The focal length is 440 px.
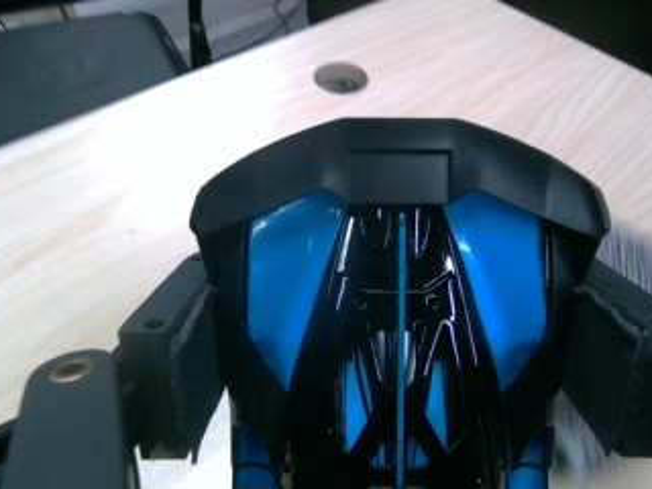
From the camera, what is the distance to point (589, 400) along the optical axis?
6.9cm

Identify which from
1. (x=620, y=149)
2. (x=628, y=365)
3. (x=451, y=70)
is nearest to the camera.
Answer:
(x=628, y=365)

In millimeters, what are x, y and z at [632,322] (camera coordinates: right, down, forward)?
(43, 11, 60)

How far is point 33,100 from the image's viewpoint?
70.7 cm

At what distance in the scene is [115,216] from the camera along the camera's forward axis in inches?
11.65

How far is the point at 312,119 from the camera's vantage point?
36.3 centimetres

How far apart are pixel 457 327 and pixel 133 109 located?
1.181 feet

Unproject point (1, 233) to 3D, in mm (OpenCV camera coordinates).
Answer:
(-205, -7, 283)

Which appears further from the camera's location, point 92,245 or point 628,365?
point 92,245

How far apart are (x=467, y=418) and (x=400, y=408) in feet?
0.04

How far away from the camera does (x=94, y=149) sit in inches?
13.01

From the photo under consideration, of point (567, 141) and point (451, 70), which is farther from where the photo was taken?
point (451, 70)

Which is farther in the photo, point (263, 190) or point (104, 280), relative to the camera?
point (104, 280)

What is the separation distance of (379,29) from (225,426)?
400 mm

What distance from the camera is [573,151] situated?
1.160ft

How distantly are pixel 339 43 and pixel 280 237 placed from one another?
40.5 cm

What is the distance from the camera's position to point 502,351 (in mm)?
73

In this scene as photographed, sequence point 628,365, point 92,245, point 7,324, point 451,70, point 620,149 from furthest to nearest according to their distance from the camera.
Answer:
point 451,70, point 620,149, point 92,245, point 7,324, point 628,365

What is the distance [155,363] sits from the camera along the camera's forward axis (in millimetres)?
66

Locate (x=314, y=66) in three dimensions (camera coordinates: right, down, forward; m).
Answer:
(-0.010, -0.165, 0.406)

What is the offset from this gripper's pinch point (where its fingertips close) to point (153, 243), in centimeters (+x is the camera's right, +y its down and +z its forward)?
(-12.4, -0.7, 17.3)

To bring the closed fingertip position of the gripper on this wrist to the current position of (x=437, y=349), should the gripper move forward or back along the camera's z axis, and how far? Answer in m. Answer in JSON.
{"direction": "back", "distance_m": 0.040}

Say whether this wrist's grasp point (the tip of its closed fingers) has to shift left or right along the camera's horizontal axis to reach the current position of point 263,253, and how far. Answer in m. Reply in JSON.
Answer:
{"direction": "left", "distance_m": 0.025}

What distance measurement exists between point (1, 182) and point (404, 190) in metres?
0.34

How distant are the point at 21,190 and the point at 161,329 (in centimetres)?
30.5

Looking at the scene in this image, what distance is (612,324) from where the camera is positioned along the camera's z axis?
0.208 ft

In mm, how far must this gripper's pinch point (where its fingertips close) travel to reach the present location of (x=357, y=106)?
290
